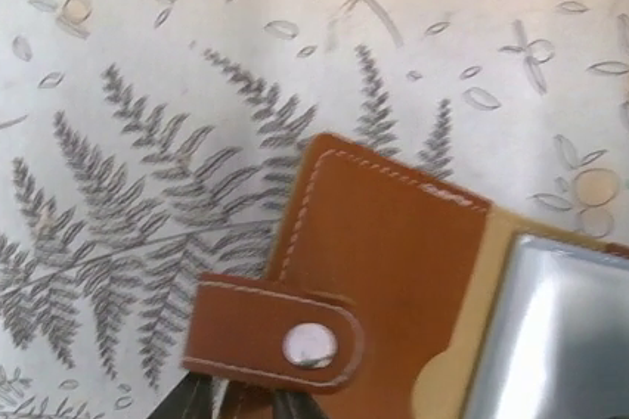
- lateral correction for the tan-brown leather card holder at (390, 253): Right.
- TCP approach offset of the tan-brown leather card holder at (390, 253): 3 centimetres.
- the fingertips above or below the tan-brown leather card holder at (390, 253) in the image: Below.
